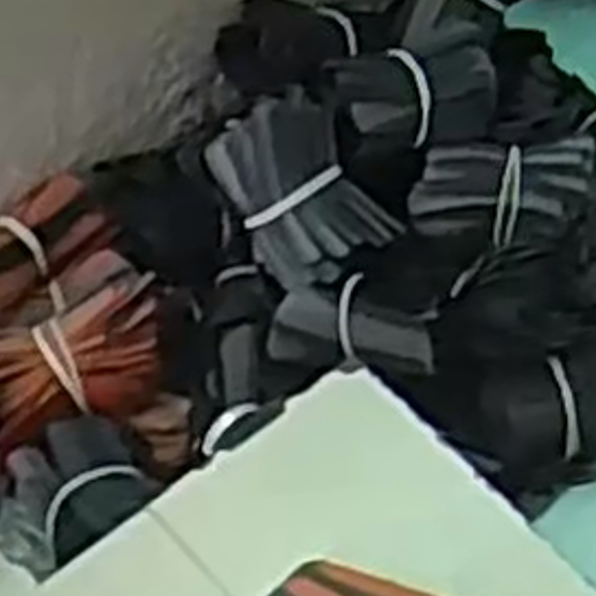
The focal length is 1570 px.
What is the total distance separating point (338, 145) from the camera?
65.9 cm

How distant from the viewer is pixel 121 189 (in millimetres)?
708

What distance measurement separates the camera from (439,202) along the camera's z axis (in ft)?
2.218

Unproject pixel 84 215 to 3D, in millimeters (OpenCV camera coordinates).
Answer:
(-93, -36, 696)

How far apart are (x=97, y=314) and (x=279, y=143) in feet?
0.330

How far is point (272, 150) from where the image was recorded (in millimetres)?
644

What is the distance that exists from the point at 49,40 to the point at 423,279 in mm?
180

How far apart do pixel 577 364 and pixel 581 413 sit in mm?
20

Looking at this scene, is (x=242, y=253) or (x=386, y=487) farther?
(x=242, y=253)

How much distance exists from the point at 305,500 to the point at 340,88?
20.8 centimetres

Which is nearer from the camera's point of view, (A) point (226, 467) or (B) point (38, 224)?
(A) point (226, 467)

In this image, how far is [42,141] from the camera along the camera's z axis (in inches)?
26.85

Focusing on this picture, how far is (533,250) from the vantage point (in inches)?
25.69

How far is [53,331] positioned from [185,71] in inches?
5.60

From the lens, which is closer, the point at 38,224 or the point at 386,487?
the point at 386,487

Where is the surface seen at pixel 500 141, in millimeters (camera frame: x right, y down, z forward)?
(89, -69, 685)

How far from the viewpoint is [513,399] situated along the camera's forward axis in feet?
2.145

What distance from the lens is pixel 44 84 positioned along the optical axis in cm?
65.9

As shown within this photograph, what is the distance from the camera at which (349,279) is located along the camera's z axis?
0.650m

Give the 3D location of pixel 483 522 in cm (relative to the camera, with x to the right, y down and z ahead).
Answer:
(6.1, 7.4, 51.5)

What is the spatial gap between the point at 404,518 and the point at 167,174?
0.250 metres
